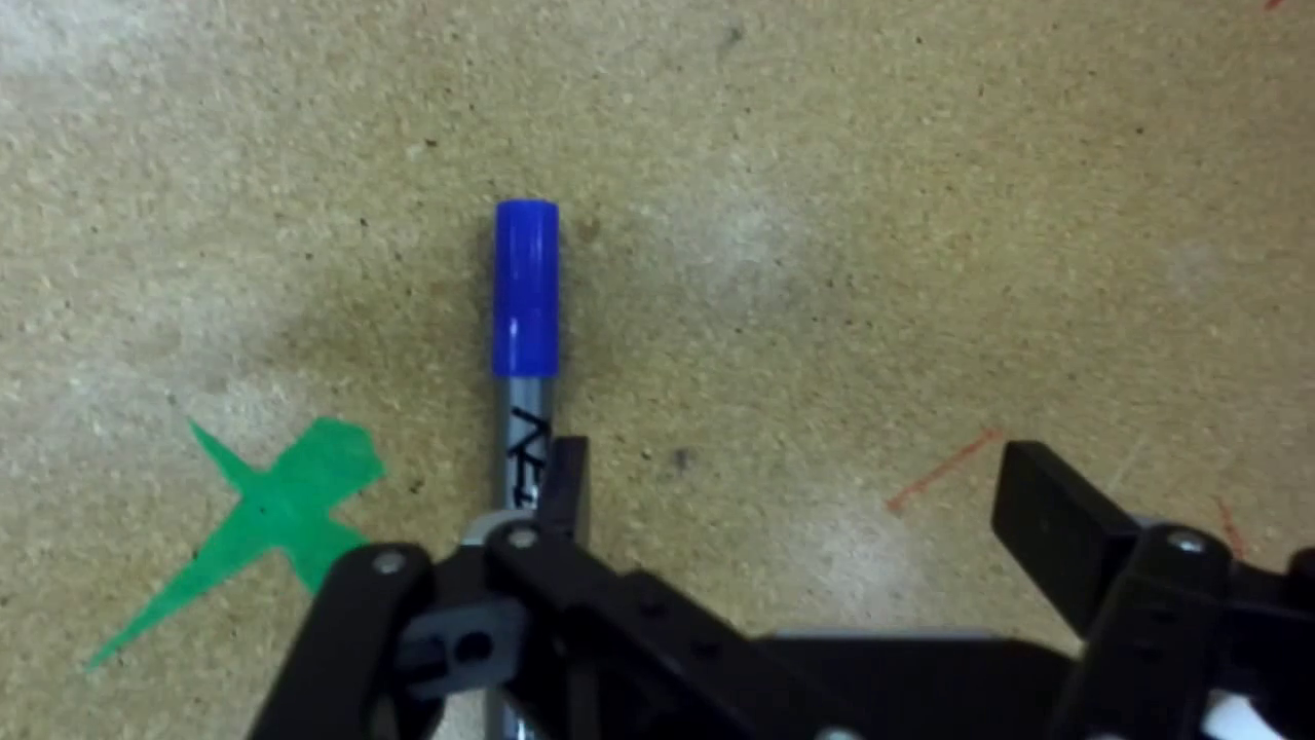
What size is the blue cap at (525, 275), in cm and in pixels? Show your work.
Actual span: about 4.4 cm
Edges: (525, 200), (525, 376)
Span in pixels = 376 - 200 = 176 px
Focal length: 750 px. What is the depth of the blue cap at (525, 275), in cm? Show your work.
Depth = focal length * actual span / span in pixels = 750 * 4.4 / 176 = 18.8 cm
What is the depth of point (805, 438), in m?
0.233
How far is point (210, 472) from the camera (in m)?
0.179
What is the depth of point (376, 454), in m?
0.191
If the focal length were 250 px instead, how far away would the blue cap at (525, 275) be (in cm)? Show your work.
Depth = focal length * actual span / span in pixels = 250 * 4.4 / 176 = 6.2 cm
